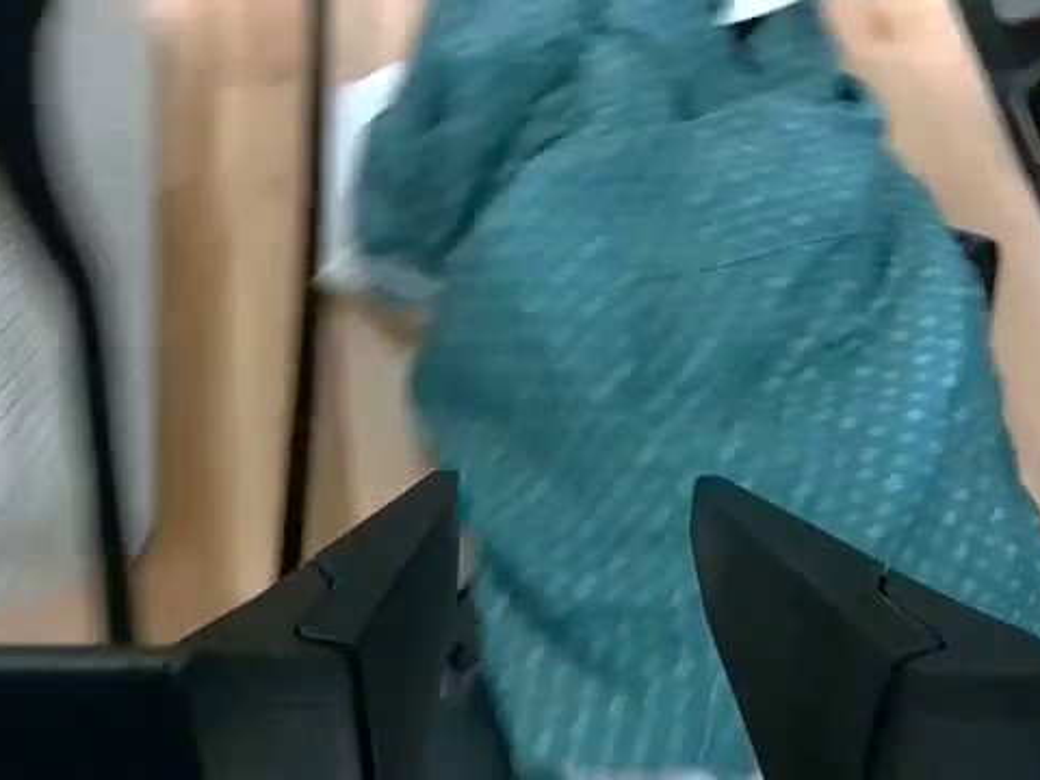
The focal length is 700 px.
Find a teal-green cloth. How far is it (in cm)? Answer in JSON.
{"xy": [709, 304], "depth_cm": 19.4}
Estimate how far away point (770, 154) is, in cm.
21.1
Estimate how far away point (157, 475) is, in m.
0.26
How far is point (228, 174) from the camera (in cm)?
30.3
